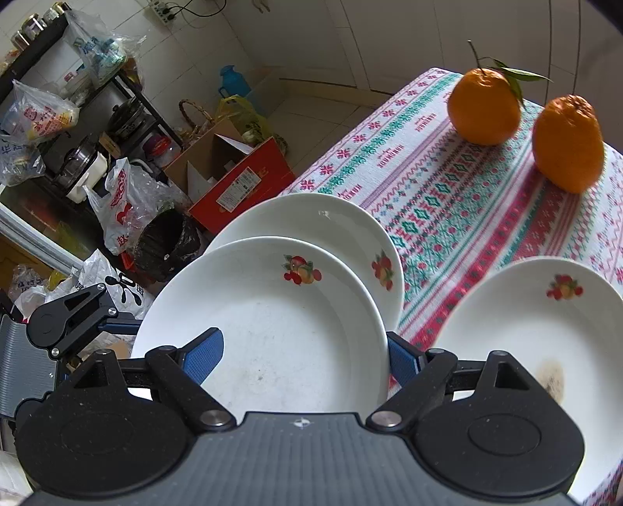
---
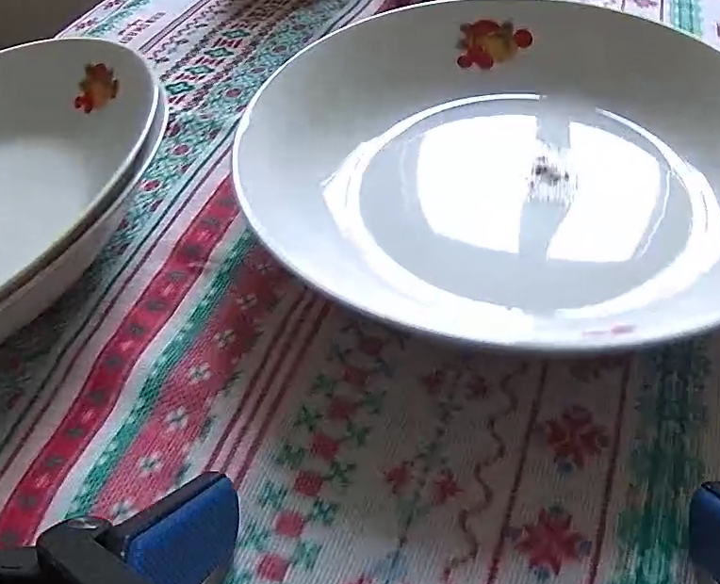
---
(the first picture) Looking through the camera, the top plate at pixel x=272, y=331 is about 6.5 in away.
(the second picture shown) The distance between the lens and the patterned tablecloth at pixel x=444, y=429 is 6.5 in.
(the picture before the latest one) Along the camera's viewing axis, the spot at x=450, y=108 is 9.0 in out.
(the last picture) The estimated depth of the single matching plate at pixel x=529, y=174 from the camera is 9.1 in.
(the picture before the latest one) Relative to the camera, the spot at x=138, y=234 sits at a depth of 39.6 in.
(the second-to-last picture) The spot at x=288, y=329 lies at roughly 6.4 in from the camera.
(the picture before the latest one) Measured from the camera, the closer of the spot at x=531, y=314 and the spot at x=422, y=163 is the spot at x=531, y=314.
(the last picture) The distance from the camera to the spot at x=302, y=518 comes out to 6.0 in.
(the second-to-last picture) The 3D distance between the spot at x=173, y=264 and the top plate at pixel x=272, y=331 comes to 29.9 in.
